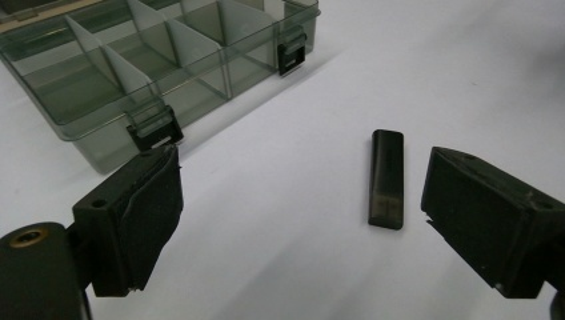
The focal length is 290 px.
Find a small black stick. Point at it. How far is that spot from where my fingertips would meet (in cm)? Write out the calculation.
Where the fingertips would meet: at (307, 179), depth ~ 11.4 cm
Small black stick: at (388, 180), depth ~ 15.1 cm
Ahead = object depth - fingertip depth = 15.1 - 11.4 = 3.7 cm
Right of the fingertips ~ 4.6 cm
Down from the fingertips ~ 0.3 cm
Straight-line distance = sqrt(ahead**2 + right**2 + down**2) = sqrt(3.7**2 + 4.6**2 + 0.3**2) = 5.9 cm
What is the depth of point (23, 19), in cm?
29.7
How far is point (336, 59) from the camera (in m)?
0.24
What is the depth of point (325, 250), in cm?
13.6
